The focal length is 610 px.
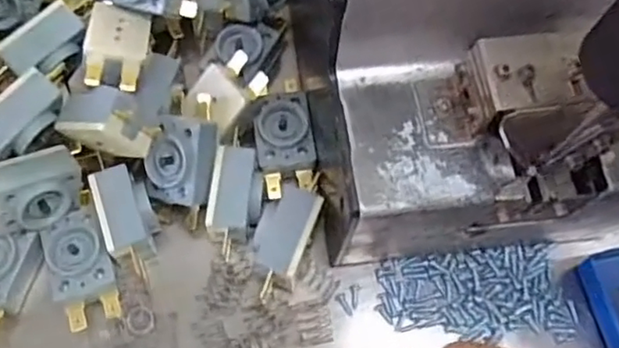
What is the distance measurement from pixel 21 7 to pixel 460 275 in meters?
0.223

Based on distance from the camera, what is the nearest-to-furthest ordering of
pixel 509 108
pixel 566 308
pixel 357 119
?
pixel 509 108
pixel 357 119
pixel 566 308

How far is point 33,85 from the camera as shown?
0.245 metres

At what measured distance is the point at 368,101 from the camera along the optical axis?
0.214 m

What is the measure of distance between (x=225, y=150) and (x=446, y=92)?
0.097 meters

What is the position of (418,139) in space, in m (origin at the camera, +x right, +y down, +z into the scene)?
(0.036, -0.012, 0.210)

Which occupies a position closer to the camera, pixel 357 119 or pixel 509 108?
pixel 509 108

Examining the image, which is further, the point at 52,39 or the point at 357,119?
the point at 52,39

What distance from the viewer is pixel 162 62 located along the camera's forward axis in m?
0.279

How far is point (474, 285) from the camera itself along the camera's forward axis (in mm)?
271

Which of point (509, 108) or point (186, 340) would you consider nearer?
point (509, 108)

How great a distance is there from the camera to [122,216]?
0.818ft

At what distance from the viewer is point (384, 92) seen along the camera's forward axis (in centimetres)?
21.6

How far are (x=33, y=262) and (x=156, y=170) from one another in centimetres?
6.5

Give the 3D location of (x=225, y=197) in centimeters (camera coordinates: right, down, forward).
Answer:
(-3.5, 1.0, 25.6)

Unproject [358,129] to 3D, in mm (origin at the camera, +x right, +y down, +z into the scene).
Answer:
(17, -15, 210)

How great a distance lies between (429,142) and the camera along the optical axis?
0.690ft

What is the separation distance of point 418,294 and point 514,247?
4.7 cm

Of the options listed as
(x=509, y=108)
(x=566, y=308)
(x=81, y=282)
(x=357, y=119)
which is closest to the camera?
(x=509, y=108)

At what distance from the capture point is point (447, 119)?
213mm

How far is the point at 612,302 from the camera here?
0.270 m

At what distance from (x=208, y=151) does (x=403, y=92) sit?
88mm

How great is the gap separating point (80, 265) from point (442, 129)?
0.152 metres
